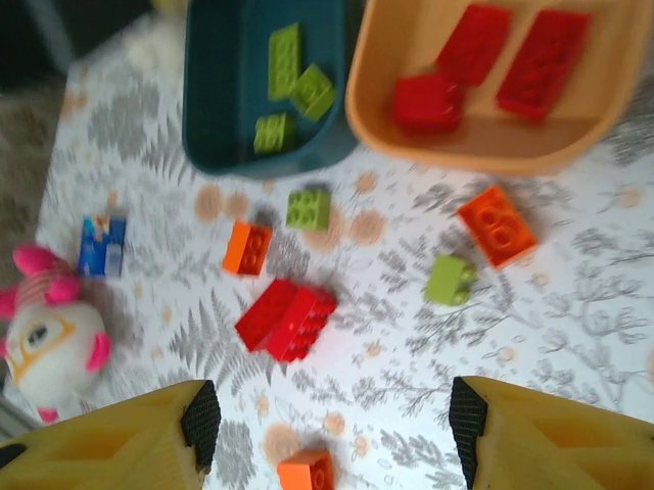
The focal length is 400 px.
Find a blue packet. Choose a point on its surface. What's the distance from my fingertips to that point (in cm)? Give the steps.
Where the fingertips would meet: pixel (335, 396), depth ≈ 9.3 cm
Blue packet: pixel (103, 230), depth ≈ 46.8 cm
Ahead = object depth - fingertip depth = 46.8 - 9.3 = 37.5 cm
Right of the fingertips ≈ -26.9 cm
Down from the fingertips ≈ -5.3 cm
Total distance = √(ahead² + right² + down²) = √(37.5² + (-26.9)² + (-5.3)²) = 46.5 cm
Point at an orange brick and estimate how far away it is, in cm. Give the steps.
Location: (501, 232)
Edge pixels: (477, 197), (517, 257)
Size in pixels = √((517 - 477)² + (257 - 197)²) = 72 px
Real size ≈ 4.8 cm
Depth = focal length × real size / size in pixels = 400 × 4.8 / 72 = 26.7 cm
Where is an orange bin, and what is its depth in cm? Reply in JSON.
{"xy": [403, 36], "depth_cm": 30.6}
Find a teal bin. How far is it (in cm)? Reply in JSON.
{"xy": [228, 31], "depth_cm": 39.3}
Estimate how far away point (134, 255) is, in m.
0.475
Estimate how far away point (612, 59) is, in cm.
24.9
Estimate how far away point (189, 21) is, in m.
0.362
